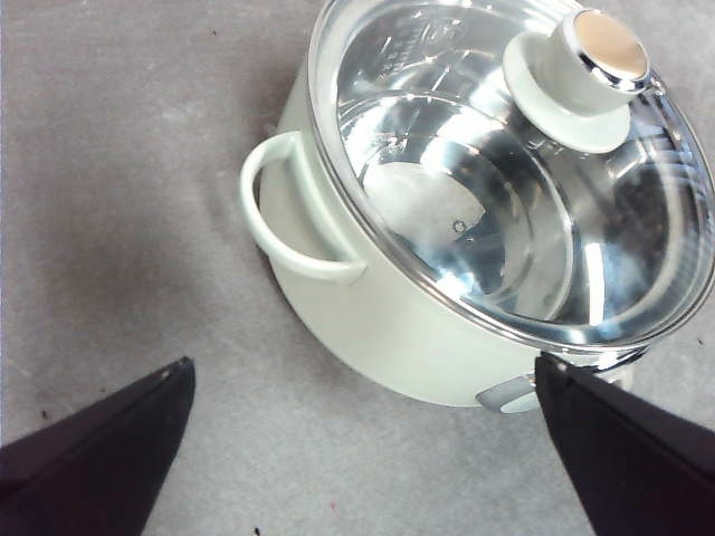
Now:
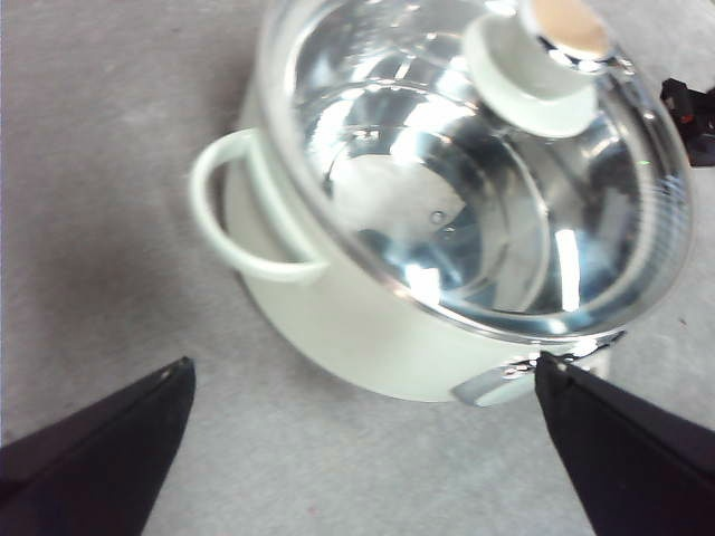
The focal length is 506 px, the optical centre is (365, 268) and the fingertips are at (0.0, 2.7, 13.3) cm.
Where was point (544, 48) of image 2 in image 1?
[585, 65]
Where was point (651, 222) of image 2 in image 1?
[679, 241]
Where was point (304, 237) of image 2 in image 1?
[344, 236]
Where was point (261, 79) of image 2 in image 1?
[311, 82]
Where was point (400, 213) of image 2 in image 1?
[427, 220]
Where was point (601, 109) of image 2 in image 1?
[631, 129]
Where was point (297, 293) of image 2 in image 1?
[333, 291]
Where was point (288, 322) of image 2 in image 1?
[319, 320]
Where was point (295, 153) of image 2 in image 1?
[340, 153]
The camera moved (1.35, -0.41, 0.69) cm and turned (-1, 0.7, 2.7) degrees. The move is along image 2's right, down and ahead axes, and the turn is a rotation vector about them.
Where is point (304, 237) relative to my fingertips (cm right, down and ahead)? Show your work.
Match in image 1: (344, 236)
Lens distortion: small
Corrected for the turn = (344, 236) rotated by (1, -0.7, -2.7) degrees = (336, 228)
Disparity in x = 336 - 304 = 32 px
Pixels from centre = 336 - 365 = -29 px
Depth = (focal length * move right - pixels from centre * move ahead) / disparity = (506 * 1.35 - (-29) * 0.69) / 32 = (683.1 - (-20.01)) / 32 = 703.11 / 32 = 22.0 cm
Right of the camera = (x - centre x) * depth / focal length = (304 - 365) * 22.0 / 506 = -2.7 cm
Down from the camera = (y - centre y) * depth / focal length = (237 - 268) * 22.0 / 506 = -1.3 cm
Offset = (right, down, depth) - fingertips = (-2.7, -1.3, 22.0) - (0.0, 2.7, 13.3) = (-2.7, -4.0, 8.7) cm
Between the fingers? no
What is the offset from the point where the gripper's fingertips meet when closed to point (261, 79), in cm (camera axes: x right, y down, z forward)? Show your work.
Match in image 1: (311, 82)
Lens distortion: small
Corrected for the turn = (311, 82) rotated by (1, -0.7, -2.7) degrees = (295, 75)
Disparity in x = 295 - 261 = 34 px
Pixels from centre = 295 - 365 = -70 px
Depth = (focal length * move right - pixels from centre * move ahead) / disparity = (506 * 1.35 - (-70) * 0.69) / 34 = (683.1 - (-48.3)) / 34 = 731.4 / 34 = 21.5 cm
Right of the camera = (x - centre x) * depth / focal length = (261 - 365) * 21.5 / 506 = -4.4 cm
Down from the camera = (y - centre y) * depth / focal length = (79 - 268) * 21.5 / 506 = -8.0 cm
Offset = (right, down, depth) - fingertips = (-4.4, -8.0, 21.5) - (0.0, 2.7, 13.3) = (-4.4, -10.7, 8.2) cm
Between the fingers? no
